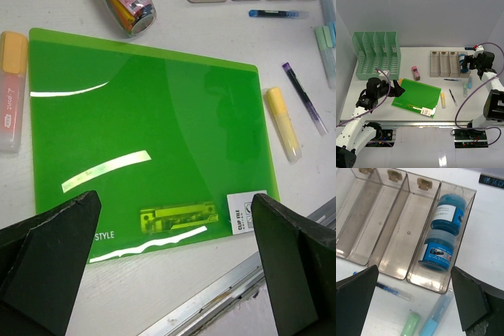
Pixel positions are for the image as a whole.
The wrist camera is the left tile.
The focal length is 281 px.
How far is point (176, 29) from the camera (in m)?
0.376
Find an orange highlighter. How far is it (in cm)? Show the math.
Pixel: (9, 90)
Edge pixels: (3, 152), (15, 32)
Size in the image = √((15 - 3)² + (152 - 32)²) = 121 px
Physical size ≈ 11.8 cm
Depth = focal length · physical size / size in the image = 281 · 11.8 / 121 = 27.4 cm
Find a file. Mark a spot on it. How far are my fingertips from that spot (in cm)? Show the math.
Where the fingertips would meet: at (174, 199), depth ≈ 14.9 cm
File: at (147, 129), depth ≈ 33.5 cm
Ahead = object depth - fingertip depth = 33.5 - 14.9 = 18.6 cm
Right of the fingertips ≈ -3.9 cm
Down from the fingertips ≈ -6.2 cm
Distance = √(ahead² + right² + down²) = √(18.6² + (-3.9)² + (-6.2)²) = 20.0 cm
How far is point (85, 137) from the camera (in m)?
0.300
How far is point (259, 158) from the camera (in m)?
0.411
